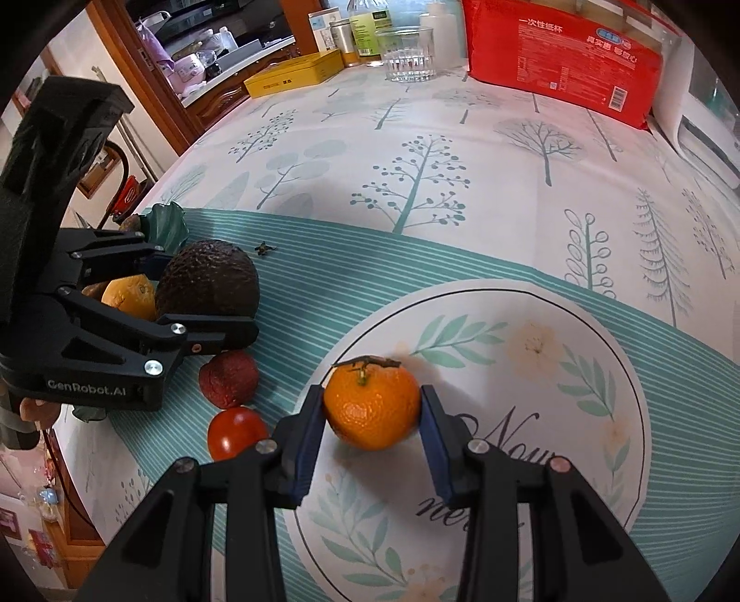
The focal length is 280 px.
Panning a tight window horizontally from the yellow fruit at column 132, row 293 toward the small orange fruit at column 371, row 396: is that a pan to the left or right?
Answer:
Right
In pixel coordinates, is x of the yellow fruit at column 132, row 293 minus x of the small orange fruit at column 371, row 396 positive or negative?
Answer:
Negative
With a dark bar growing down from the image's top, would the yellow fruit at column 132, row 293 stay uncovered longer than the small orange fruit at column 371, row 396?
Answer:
No
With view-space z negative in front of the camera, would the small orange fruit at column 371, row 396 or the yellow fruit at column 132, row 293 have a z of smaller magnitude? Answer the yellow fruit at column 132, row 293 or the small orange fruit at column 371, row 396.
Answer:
The small orange fruit
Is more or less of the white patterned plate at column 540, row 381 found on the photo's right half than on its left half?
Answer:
More
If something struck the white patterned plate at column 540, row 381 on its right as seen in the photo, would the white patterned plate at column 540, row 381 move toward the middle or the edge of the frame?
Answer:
The middle
